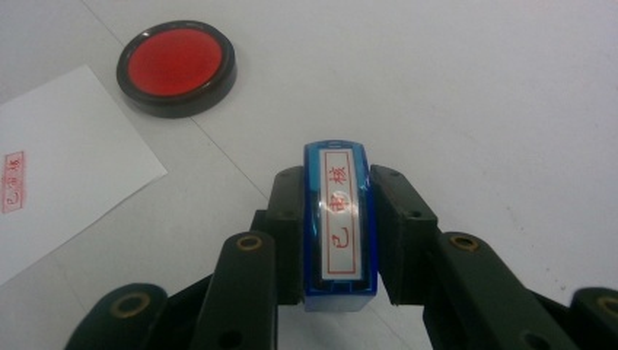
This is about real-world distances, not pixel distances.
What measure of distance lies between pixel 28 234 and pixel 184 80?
0.354 ft

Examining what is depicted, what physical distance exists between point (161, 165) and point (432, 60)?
0.179 metres

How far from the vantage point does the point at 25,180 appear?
0.164 meters

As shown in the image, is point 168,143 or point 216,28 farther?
point 216,28

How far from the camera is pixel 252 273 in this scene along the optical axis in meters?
0.060

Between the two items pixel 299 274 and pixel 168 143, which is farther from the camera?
pixel 168 143

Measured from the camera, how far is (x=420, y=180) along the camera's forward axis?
16.7cm

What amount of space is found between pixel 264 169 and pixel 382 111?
78 mm

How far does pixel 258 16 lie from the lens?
225 millimetres

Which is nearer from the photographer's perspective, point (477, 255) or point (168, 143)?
point (477, 255)

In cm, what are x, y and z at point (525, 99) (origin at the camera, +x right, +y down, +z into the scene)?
(13.3, -4.6, 19.3)

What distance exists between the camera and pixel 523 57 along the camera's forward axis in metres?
0.210

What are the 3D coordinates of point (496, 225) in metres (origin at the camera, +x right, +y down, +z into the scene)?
(0.093, 0.025, 0.156)

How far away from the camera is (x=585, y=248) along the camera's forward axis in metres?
0.151

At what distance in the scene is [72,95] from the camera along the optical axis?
190 millimetres

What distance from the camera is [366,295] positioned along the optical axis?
0.264 feet

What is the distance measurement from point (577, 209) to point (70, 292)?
247 mm

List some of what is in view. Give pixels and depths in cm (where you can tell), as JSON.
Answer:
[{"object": "imprint", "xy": [13, 181]}, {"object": "sheet", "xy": [64, 166], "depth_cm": 16.8}, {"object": "stamp", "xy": [343, 225], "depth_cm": 8.3}]
